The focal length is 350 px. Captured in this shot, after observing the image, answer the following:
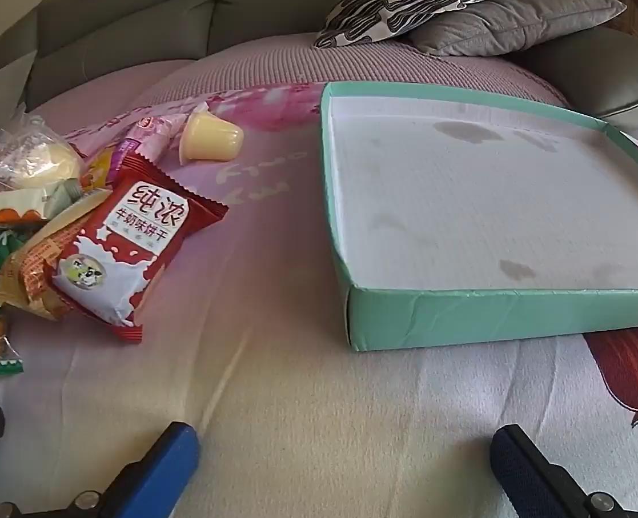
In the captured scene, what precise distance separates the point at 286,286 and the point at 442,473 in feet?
0.31

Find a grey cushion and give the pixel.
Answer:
(517, 17)

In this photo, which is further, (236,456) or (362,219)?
(362,219)

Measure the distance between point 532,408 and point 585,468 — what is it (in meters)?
0.03

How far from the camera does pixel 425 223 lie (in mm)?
167

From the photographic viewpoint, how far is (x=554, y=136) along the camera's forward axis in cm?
26.4

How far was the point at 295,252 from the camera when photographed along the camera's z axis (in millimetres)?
161

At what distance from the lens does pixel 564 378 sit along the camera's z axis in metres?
0.10

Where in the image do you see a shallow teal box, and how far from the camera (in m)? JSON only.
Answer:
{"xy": [534, 312], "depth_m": 0.100}

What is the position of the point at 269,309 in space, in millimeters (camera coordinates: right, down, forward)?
(-19, 20, 137)

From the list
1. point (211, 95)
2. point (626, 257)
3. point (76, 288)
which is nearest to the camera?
point (76, 288)

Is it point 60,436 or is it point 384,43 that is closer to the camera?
point 60,436

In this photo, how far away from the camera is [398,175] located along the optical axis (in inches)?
7.99

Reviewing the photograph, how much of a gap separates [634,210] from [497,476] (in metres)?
0.24

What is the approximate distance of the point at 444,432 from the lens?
95 millimetres

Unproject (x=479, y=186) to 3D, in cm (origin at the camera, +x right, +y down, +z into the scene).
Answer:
(9.5, -4.7, 19.4)

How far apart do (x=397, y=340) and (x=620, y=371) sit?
10.0cm

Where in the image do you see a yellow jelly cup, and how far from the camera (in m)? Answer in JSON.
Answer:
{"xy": [212, 135], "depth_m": 0.228}

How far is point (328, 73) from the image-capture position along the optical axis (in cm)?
41.9

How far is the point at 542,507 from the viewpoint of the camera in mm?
55

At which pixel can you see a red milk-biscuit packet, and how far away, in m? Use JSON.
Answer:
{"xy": [128, 252], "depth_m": 0.134}
